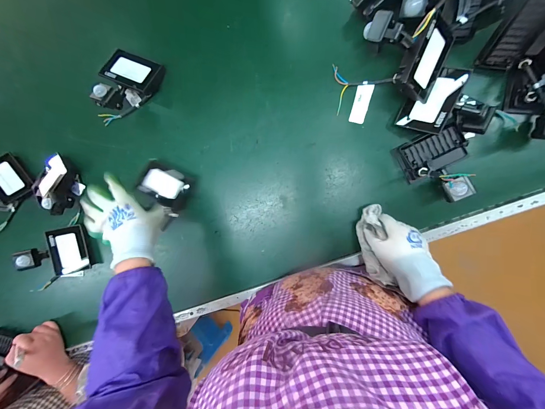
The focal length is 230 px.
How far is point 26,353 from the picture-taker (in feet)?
1.757

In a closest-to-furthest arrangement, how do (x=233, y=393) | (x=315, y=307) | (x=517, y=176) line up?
(x=233, y=393) < (x=315, y=307) < (x=517, y=176)

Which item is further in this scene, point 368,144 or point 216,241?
point 216,241

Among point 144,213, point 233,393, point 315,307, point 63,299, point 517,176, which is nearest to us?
point 233,393

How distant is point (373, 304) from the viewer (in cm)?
33.4

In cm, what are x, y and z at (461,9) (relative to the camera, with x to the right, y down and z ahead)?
(29.3, -30.3, 36.1)

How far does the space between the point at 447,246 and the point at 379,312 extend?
1.562m

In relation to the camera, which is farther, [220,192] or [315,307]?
[220,192]

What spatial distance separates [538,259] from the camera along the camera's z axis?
1.226 metres

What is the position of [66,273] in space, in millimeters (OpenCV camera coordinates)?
(-509, 170, 574)

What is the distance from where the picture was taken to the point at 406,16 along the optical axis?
1.185 ft

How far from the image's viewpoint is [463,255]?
4.816ft

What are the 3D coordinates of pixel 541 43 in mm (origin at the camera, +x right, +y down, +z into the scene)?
(403, -241, 348)

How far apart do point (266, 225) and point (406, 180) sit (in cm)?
29.1

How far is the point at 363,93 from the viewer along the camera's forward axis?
1.426 feet

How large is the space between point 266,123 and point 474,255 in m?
1.656

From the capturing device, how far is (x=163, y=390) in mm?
281

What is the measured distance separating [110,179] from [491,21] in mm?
681

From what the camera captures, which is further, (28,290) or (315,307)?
(28,290)

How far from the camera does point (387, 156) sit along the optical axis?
0.446 meters

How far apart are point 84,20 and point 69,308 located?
948mm

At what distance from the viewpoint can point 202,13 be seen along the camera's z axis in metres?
0.509

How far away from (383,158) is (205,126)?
372mm
